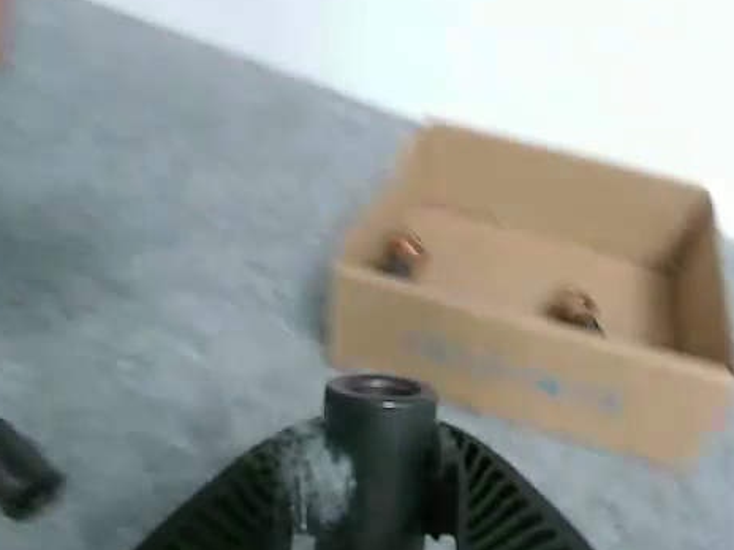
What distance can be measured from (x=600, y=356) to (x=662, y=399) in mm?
29

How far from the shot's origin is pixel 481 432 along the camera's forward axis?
0.887 ft

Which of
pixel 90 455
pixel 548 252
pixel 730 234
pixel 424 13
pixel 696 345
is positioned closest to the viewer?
pixel 90 455

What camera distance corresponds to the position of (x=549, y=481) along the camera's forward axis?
25.5 centimetres

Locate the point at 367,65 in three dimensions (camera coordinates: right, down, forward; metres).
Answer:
(0.001, -0.145, 0.502)

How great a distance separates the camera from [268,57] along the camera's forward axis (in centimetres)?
53.9

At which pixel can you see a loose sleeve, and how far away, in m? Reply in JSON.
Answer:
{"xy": [8, 467], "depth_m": 0.223}

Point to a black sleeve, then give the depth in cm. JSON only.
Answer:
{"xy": [374, 544], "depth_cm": 11.5}

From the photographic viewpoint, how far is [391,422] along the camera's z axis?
0.374ft

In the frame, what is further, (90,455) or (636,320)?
(636,320)

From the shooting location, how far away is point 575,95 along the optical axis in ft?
1.433

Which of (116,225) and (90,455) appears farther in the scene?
(116,225)

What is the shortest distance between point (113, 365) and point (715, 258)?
25.9 centimetres

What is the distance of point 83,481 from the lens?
237mm

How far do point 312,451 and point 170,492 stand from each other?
14.0 centimetres

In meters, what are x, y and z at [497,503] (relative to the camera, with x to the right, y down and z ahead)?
(0.020, 0.034, 0.105)

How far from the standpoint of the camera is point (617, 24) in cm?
40.5

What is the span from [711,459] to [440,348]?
0.117 m

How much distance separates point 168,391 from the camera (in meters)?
0.271
